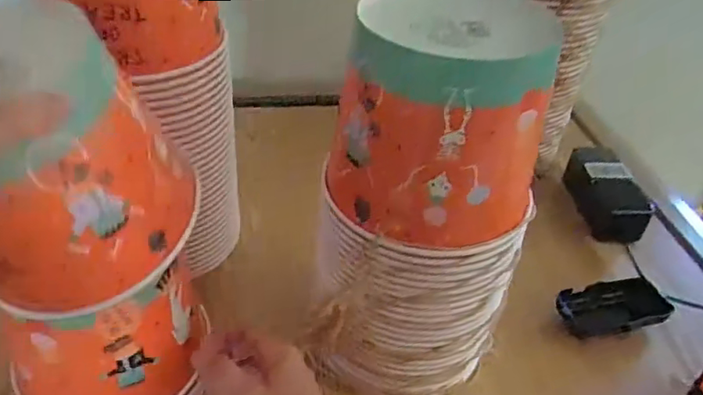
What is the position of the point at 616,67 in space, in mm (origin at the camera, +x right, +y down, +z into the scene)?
(754, -369, 1702)

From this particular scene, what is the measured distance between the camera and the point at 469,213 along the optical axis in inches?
15.07

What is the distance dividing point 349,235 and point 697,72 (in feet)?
4.521

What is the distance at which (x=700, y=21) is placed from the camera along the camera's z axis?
1448 millimetres

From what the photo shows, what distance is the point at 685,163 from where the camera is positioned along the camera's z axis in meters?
1.517

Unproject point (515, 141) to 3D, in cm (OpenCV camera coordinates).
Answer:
(10.2, -3.4, 36.6)

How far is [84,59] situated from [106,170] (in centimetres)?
6.0

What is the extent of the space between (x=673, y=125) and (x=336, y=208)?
55.66 inches

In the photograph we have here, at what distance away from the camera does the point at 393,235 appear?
39.0 centimetres

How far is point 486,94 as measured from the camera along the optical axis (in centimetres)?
33.9

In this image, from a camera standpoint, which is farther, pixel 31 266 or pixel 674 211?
pixel 674 211

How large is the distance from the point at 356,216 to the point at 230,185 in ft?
0.783

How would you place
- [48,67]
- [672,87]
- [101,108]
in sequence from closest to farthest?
[48,67]
[101,108]
[672,87]

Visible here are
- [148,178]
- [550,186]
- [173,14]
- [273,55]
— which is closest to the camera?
[148,178]

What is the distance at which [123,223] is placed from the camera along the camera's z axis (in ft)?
1.083

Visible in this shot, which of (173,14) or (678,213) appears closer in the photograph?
(173,14)

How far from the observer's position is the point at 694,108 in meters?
1.476

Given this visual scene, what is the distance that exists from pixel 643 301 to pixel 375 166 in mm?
374

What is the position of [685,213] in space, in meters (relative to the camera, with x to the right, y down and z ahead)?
(0.447, 0.023, 0.799)

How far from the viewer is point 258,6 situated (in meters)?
0.925

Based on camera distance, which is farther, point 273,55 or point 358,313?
point 273,55

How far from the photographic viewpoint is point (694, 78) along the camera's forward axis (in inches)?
57.86

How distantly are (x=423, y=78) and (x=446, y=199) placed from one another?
0.078 meters
